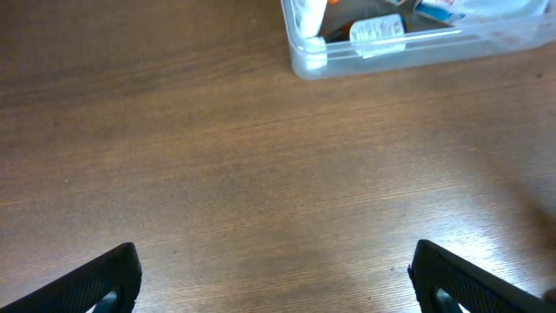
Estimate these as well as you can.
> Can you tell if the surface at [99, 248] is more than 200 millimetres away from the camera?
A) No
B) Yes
B) Yes
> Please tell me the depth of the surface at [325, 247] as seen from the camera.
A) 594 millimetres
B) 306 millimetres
B) 306 millimetres
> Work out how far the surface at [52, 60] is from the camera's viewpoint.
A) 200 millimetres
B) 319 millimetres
B) 319 millimetres
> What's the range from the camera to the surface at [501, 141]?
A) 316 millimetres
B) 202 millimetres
A) 316 millimetres
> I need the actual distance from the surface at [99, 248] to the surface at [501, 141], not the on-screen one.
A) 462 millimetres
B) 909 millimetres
A) 462 millimetres
